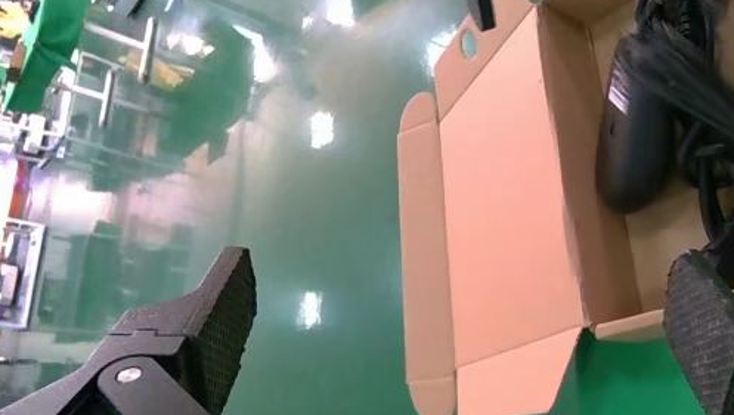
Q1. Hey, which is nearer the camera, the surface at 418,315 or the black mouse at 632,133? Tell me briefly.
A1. Looks like the black mouse at 632,133.

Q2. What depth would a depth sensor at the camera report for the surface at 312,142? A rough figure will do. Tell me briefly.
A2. Depth: 2.4m.

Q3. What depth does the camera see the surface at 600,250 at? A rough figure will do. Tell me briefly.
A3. About 0.4m.

